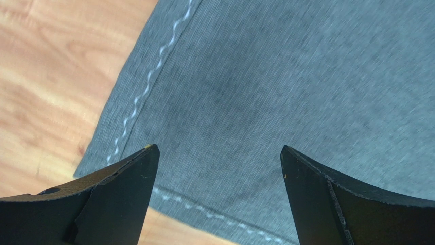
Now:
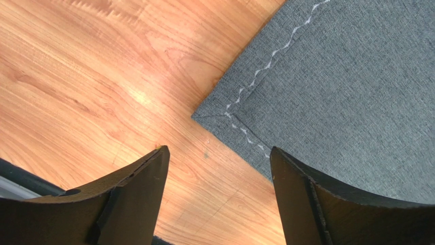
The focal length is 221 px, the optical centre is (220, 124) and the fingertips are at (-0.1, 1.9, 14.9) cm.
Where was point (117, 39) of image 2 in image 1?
[11, 39]
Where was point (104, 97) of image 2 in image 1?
[11, 103]
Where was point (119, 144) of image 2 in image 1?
[39, 151]
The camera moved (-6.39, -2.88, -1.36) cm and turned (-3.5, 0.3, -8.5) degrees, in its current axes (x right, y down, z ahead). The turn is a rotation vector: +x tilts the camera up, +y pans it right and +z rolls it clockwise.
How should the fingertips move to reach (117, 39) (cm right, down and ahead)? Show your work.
Match in image 1: (11, 39)
Lens distortion: small
Without the rotation = (11, 39) rotated by (3.5, -0.3, 8.5) degrees = (19, -9)
Parallax in x = 19 - 117 = -98 px
Pixels from centre = 19 - 220 = -201 px
Depth = (focal length × move right - pixels from centre × move ahead) / parallax = (221 × (-6.39) - (-201) × (-1.36)) / (-98) = (-1412.19 - 273.36) / (-98) = -1685.55 / (-98) = 17.2 cm
Right of the camera ≈ -8.1 cm
Down from the camera ≈ -6.7 cm
From the fingertips = (right, down, depth) - fingertips = (-8.1, -6.7, 17.2) - (-0.1, 1.9, 14.9) = (-8.0, -8.6, 2.3) cm
Would the fingertips close on that exact spot? no
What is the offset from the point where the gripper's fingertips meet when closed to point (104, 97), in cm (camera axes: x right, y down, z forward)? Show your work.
Match in image 1: (11, 103)
Lens distortion: small
Without the rotation = (11, 103) rotated by (3.5, -0.3, 8.5) degrees = (13, 58)
Parallax in x = 13 - 104 = -91 px
Pixels from centre = 13 - 220 = -207 px
Depth = (focal length × move right - pixels from centre × move ahead) / parallax = (221 × (-6.39) - (-207) × (-1.36)) / (-91) = (-1412.19 - 281.52) / (-91) = -1693.71 / (-91) = 18.6 cm
Right of the camera = (x - centre x) × depth / focal length = (104 - 220) × 18.6 / 221 = -9.8 cm
Down from the camera = (y - centre y) × depth / focal length = (97 - 124) × 18.6 / 221 = -2.3 cm
From the fingertips = (right, down, depth) - fingertips = (-9.8, -2.3, 18.6) - (-0.1, 1.9, 14.9) = (-9.7, -4.2, 3.7) cm
Would the fingertips close on that exact spot? no
